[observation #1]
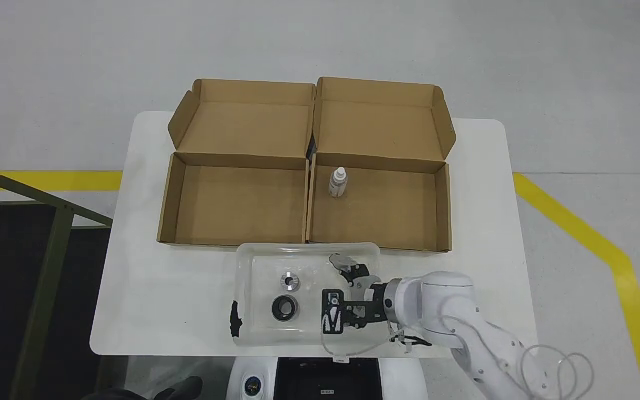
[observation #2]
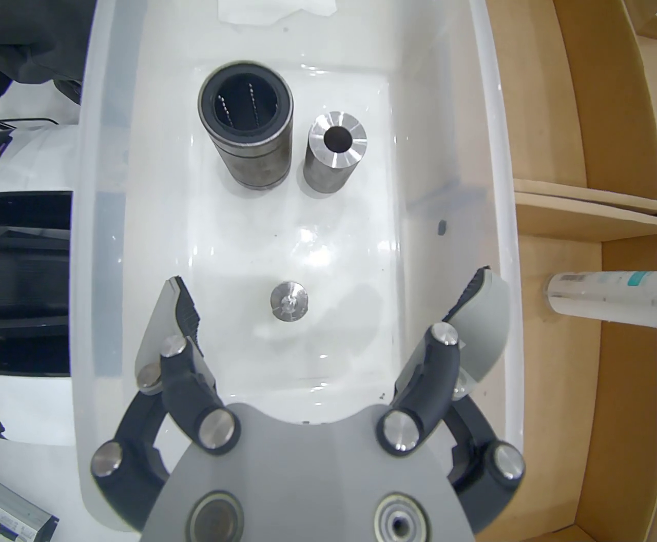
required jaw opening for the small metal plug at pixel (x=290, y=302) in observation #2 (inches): 0.9
